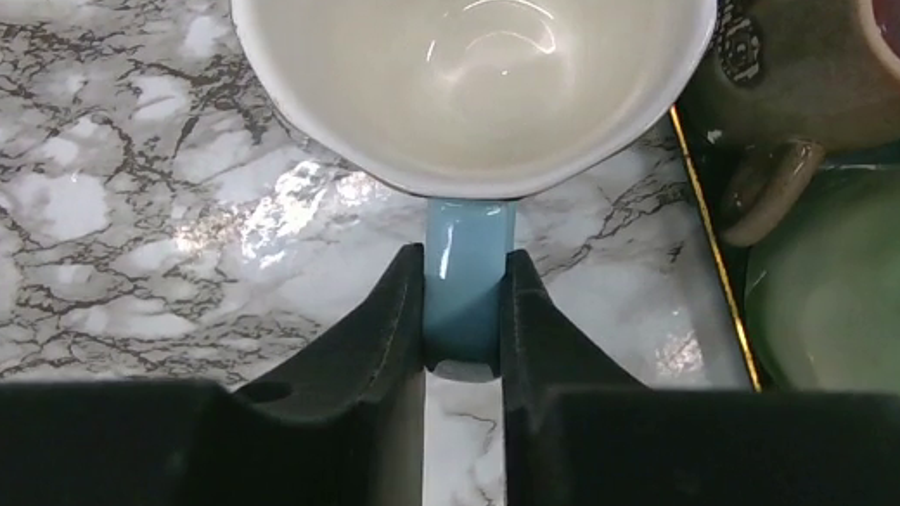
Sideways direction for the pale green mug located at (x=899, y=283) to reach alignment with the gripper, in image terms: left.
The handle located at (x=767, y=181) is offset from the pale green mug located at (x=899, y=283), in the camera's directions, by 1.6 cm to the left, 2.3 cm up and 3.5 cm forward.
